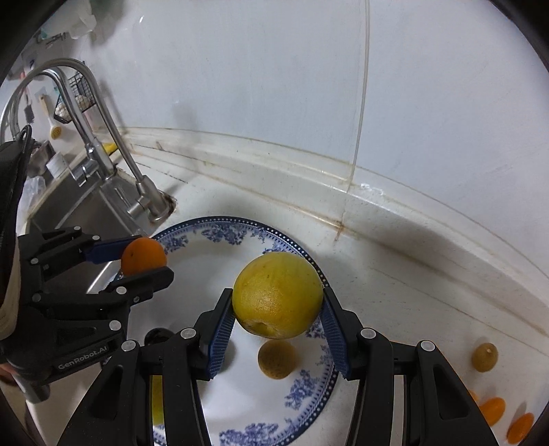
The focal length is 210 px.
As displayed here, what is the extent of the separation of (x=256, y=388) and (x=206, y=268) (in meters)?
0.108

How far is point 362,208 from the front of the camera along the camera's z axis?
168 millimetres

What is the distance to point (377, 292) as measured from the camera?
15.6 cm

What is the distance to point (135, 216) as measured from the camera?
0.701ft

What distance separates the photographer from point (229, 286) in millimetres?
165

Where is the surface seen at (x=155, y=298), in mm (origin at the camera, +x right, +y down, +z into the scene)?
(-110, 56, 161)

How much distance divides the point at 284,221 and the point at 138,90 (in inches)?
12.46

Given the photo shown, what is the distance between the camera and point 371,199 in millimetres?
159

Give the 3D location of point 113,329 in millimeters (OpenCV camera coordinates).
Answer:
(-81, 47, 73)

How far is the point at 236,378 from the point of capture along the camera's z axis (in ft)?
0.399

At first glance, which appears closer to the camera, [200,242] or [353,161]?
[353,161]

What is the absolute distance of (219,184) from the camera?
25.4 cm

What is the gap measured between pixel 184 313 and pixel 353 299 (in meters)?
0.138

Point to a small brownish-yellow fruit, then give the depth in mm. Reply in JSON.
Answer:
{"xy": [277, 359], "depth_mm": 116}

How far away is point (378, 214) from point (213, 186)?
192 mm

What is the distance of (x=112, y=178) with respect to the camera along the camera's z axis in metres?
0.347

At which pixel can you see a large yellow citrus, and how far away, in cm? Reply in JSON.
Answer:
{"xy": [277, 295], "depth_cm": 8.8}

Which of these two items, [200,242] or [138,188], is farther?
[138,188]

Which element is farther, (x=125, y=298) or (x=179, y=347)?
(x=125, y=298)
